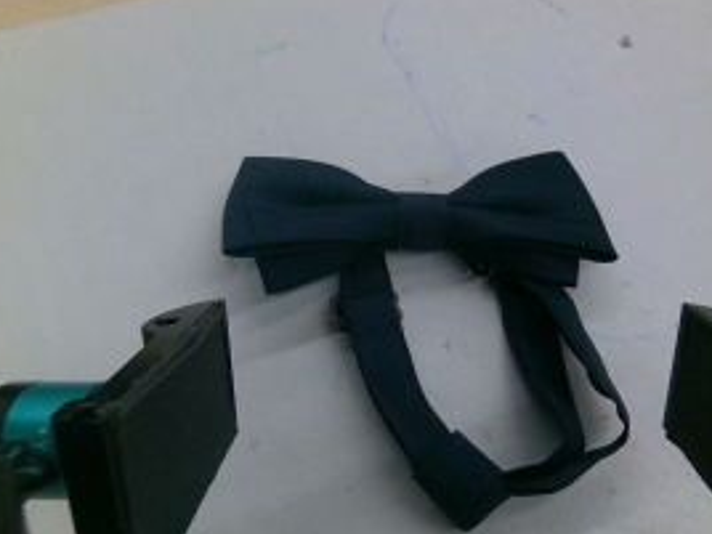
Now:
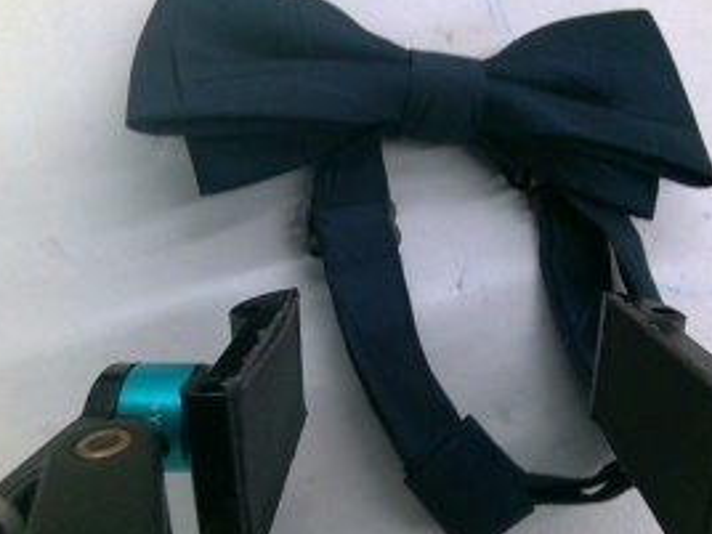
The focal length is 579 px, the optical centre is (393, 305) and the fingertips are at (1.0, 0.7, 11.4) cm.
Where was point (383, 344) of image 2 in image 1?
[392, 386]
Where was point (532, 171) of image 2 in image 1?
[489, 263]
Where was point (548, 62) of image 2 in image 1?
[491, 191]
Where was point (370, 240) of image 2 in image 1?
[379, 316]
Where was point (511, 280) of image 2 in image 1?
[483, 339]
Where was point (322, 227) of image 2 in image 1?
[347, 310]
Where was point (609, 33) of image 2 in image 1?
[534, 169]
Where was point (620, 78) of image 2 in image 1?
[543, 196]
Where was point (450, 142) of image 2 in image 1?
[431, 249]
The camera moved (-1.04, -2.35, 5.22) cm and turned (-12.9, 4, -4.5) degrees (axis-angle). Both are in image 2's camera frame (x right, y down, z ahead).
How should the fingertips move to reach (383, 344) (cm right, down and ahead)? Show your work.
Match in image 1: (392, 386)
Lens distortion: small
With the camera's turn undone = (392, 386) rotated by (12.9, -4, 4.5) degrees = (350, 253)
Parallax in y = 253 − 344 = -91 px
Pixels from centre = 253 − 305 = -52 px
Depth = (focal length × move down − pixels from centre × move ahead) ÷ parallax = (579 × (-2.35) − (-52) × 5.22) ÷ (-91) = (-1360.65 − (-271.44)) ÷ (-91) = -1089.21 ÷ (-91) = 12.0 cm
Right of the camera = (x − centre x) × depth ÷ focal length = (383 − 393) × 12.0 ÷ 579 = -0.2 cm
Down from the camera = (y − centre y) × depth ÷ focal length = (344 − 305) × 12.0 ÷ 579 = 0.8 cm
From the fingertips = (right, down, depth) − fingertips = (-0.2, 0.8, 12.0) − (1.0, 0.7, 11.4) = (-1.2, 0.1, 0.6) cm
Is that point where the fingertips would close? maybe
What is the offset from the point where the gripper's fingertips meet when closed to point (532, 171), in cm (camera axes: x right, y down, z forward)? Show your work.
Match in image 1: (489, 263)
Lens distortion: small
With the camera's turn undone = (489, 263) rotated by (12.9, -4, 4.5) degrees = (459, 135)
Parallax in x = 459 − 532 = -73 px
Pixels from centre = 459 − 393 = 66 px
Depth = (focal length × move right − pixels from centre × move ahead) ÷ parallax = (579 × (-1.04) − 66 × 5.22) ÷ (-73) = (-602.16 − 344.52) ÷ (-73) = -946.68 ÷ (-73) = 13.0 cm
Right of the camera = (x − centre x) × depth ÷ focal length = (532 − 393) × 13.0 ÷ 579 = 3.1 cm
Down from the camera = (y − centre y) × depth ÷ focal length = (171 − 305) × 13.0 ÷ 579 = -3.0 cm
From the fingertips = (right, down, depth) − fingertips = (3.1, -3.0, 13.0) − (1.0, 0.7, 11.4) = (2.1, -3.7, 1.6) cm
Is that point where the fingertips would close? no
